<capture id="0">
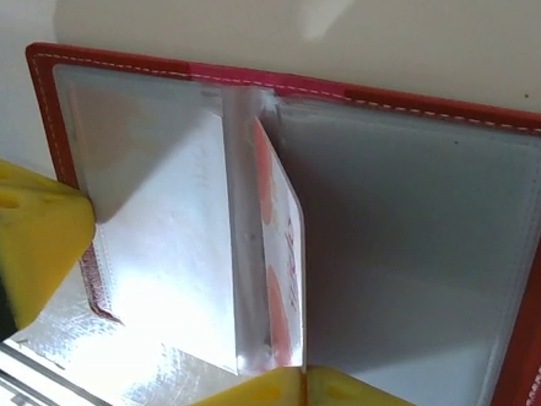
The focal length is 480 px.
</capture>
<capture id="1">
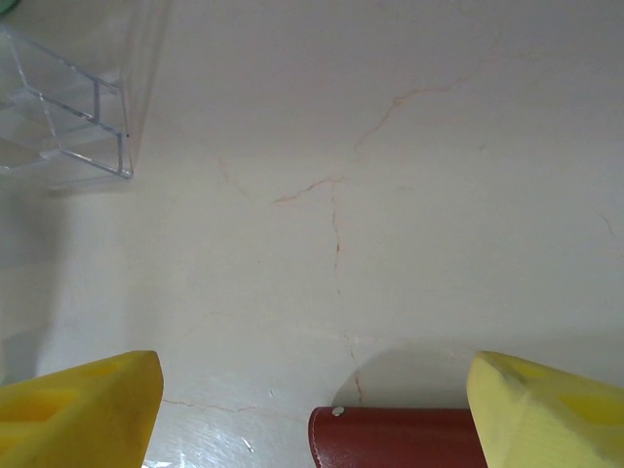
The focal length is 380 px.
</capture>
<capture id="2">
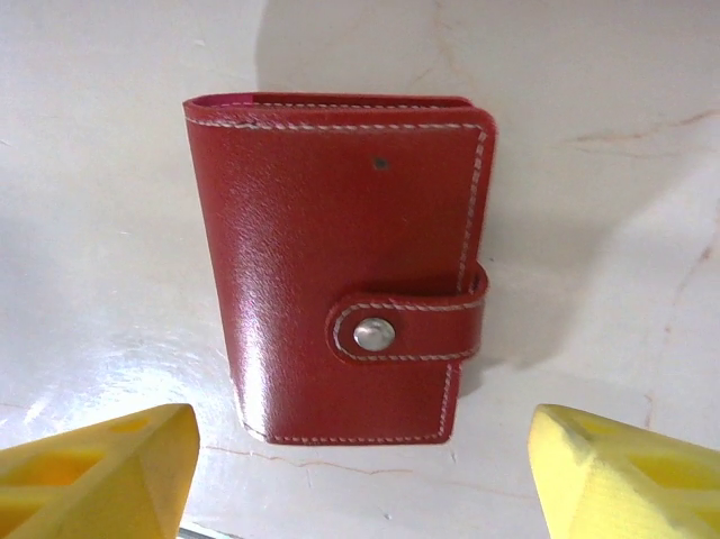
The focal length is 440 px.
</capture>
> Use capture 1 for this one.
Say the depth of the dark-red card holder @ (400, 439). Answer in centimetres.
17.5
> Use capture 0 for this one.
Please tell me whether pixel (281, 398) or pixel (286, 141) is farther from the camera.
pixel (286, 141)
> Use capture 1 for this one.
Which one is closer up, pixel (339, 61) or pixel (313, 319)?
pixel (339, 61)
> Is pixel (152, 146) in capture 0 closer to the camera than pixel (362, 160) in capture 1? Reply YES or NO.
YES
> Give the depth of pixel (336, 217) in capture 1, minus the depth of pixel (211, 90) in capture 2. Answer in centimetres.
7.3
